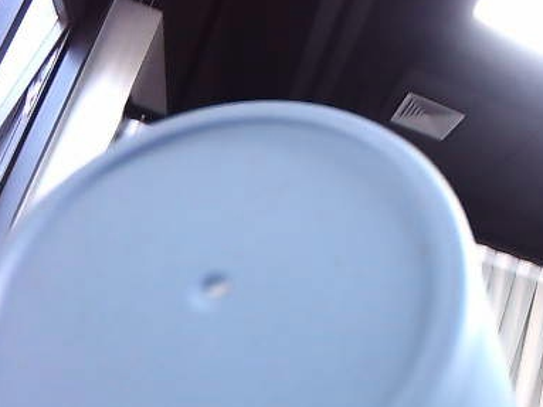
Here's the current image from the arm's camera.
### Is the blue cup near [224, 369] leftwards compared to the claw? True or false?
True

